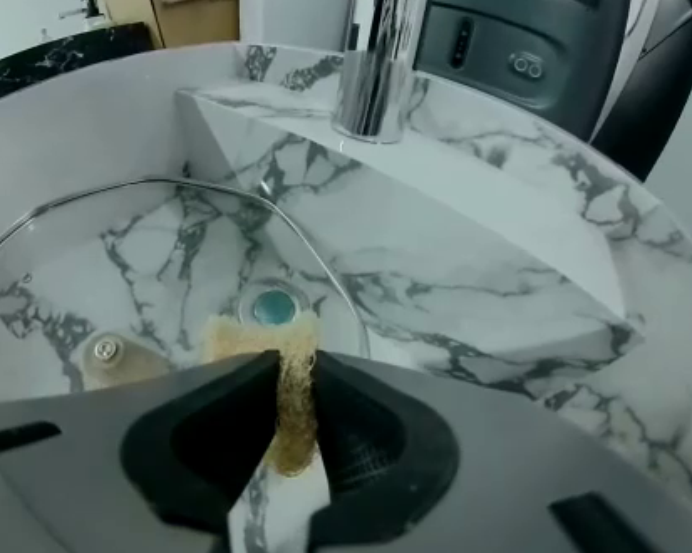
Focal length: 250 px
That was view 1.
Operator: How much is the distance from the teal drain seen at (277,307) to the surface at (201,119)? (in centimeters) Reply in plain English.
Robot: In the real scene, the teal drain seen at (277,307) and the surface at (201,119) are separated by 18.2 centimeters, point to point.
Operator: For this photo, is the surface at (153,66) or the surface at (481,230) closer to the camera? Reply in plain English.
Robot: Comparing how far the surface at (153,66) and the surface at (481,230) are from the camera, the nearer is the surface at (481,230).
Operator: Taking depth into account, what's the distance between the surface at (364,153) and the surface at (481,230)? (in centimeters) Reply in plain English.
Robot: A string stretched from the surface at (364,153) to the surface at (481,230) would measure 7.2 centimeters.
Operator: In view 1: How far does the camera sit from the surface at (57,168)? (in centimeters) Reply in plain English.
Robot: The camera depth at the surface at (57,168) is 11.8 centimeters.
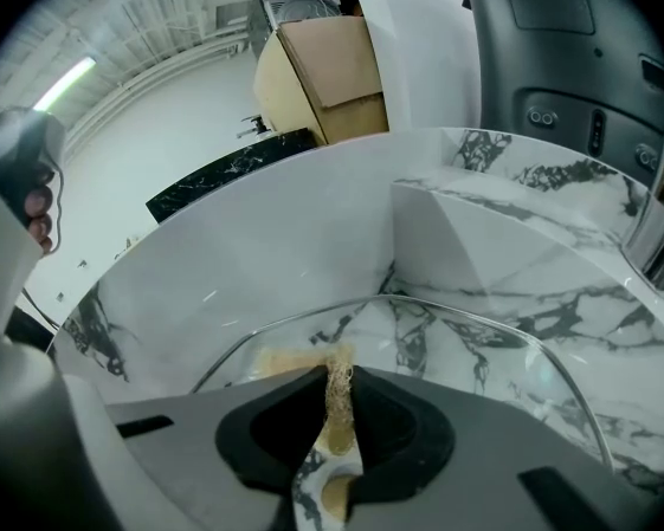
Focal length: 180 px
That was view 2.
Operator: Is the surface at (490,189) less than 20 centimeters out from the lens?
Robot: Yes.
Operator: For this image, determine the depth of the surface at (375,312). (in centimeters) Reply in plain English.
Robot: From the lens, the surface at (375,312) is about 19.6 centimeters away.
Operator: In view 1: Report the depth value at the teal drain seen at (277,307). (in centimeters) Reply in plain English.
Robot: The z-distance from the camera to the teal drain seen at (277,307) is 20.4 centimeters.
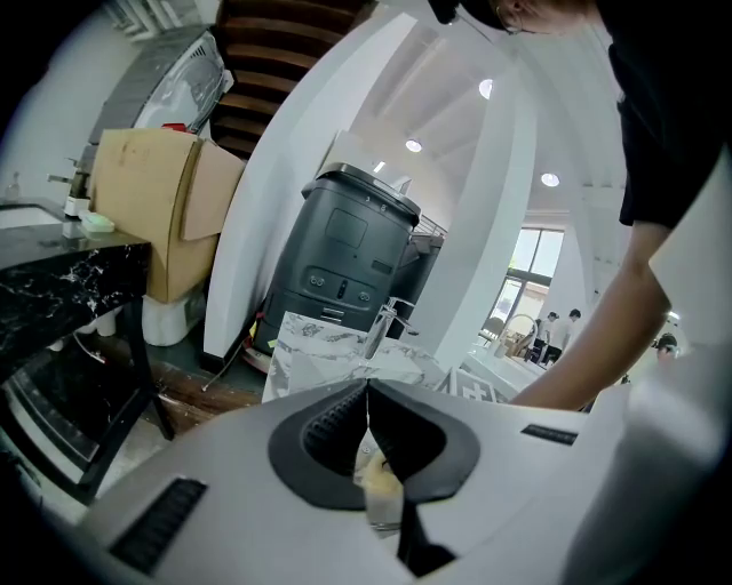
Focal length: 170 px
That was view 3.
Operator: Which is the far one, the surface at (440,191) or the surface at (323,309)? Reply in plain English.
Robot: Between the surface at (440,191) and the surface at (323,309), the greater distance from the camera belongs to the surface at (440,191).
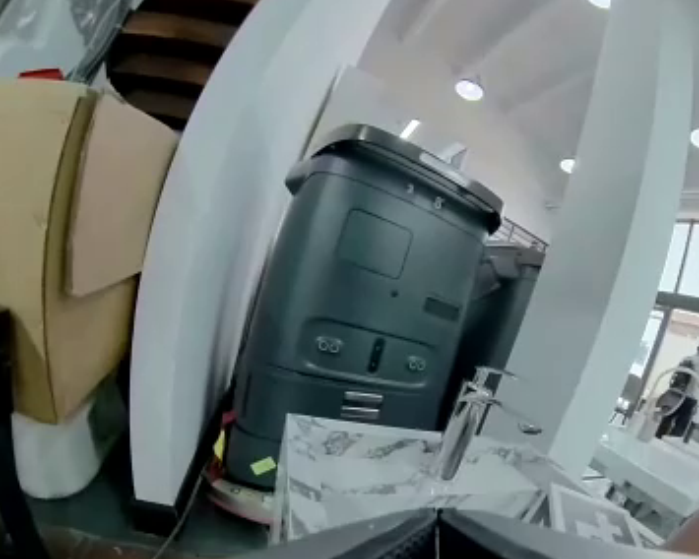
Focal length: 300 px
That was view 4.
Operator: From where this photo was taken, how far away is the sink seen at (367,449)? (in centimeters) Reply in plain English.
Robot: The camera is separated from the sink seen at (367,449) by 36.0 centimeters.
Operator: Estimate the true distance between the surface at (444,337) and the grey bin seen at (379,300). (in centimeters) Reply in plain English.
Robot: The real-world distance between the surface at (444,337) and the grey bin seen at (379,300) is approximately 21.2 centimeters.
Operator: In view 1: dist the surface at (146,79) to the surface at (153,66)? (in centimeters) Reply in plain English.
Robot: The 3D distance between the surface at (146,79) and the surface at (153,66) comes to 1.4 centimeters.
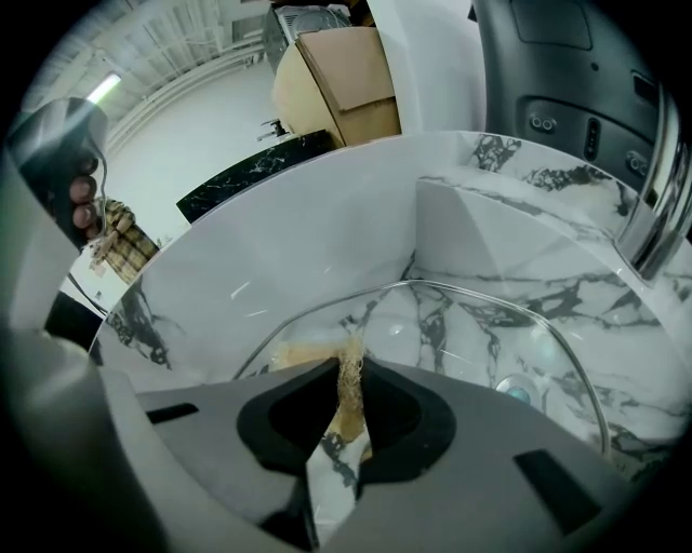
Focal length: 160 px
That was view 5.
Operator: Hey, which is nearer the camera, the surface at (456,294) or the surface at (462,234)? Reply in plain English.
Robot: Measured from the camera, the closer of the surface at (456,294) and the surface at (462,234) is the surface at (462,234).
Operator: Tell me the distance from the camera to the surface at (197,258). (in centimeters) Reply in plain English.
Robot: Judging by eye, the surface at (197,258) is 8.2 centimeters from the camera.
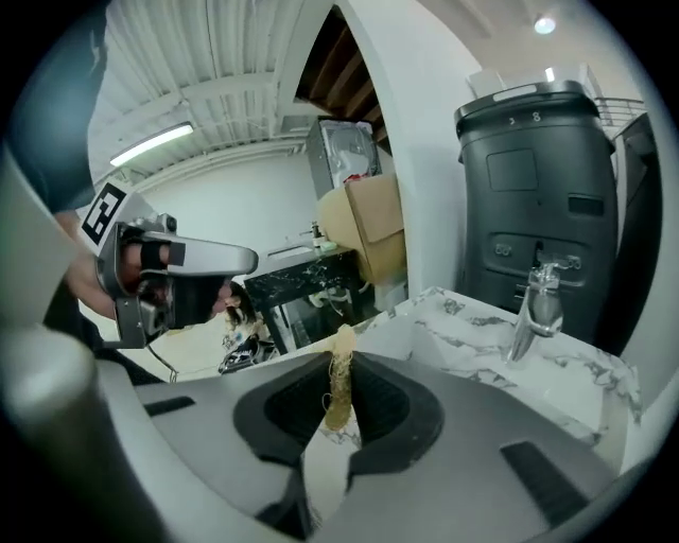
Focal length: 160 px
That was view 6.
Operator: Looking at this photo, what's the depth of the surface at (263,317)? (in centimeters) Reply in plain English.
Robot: Measured from the camera, the surface at (263,317) is 62.8 centimeters away.
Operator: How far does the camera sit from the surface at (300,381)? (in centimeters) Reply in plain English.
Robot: The distance from the camera to the surface at (300,381) is 7.0 centimeters.
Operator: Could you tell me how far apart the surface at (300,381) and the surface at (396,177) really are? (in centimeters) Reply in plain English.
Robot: The estimated distance from the surface at (396,177) to the surface at (300,381) is 77.4 centimeters.
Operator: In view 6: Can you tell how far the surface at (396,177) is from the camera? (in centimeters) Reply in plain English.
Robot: Relative to the camera, the surface at (396,177) sits at a depth of 62.2 centimeters.
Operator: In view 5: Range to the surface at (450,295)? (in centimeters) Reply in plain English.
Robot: The image puts the surface at (450,295) at a depth of 18.2 centimeters.
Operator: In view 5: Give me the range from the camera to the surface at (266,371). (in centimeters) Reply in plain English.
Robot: The z-distance from the camera to the surface at (266,371) is 16.9 centimeters.
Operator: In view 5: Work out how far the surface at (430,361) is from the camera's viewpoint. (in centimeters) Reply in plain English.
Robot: The surface at (430,361) lies at roughly 14.2 centimeters from the camera.
